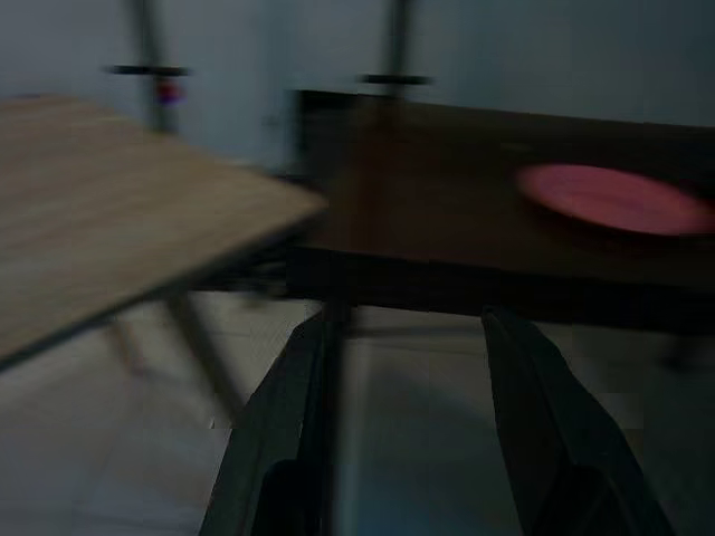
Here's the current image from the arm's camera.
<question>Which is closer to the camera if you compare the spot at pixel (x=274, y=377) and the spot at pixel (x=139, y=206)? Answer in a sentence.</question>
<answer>Measured from the camera, the closer of the spot at pixel (x=274, y=377) and the spot at pixel (x=139, y=206) is the spot at pixel (x=274, y=377).</answer>
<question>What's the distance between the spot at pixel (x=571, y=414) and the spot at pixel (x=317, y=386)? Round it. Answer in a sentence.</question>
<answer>The vector from the spot at pixel (x=571, y=414) to the spot at pixel (x=317, y=386) has a length of 4 cm.</answer>
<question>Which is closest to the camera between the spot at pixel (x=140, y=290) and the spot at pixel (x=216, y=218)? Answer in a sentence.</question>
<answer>Between the spot at pixel (x=140, y=290) and the spot at pixel (x=216, y=218), the lens is nearest to the spot at pixel (x=140, y=290).</answer>
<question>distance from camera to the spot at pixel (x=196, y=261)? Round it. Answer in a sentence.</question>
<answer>Seen from the camera, the spot at pixel (x=196, y=261) lies at a depth of 35 cm.</answer>
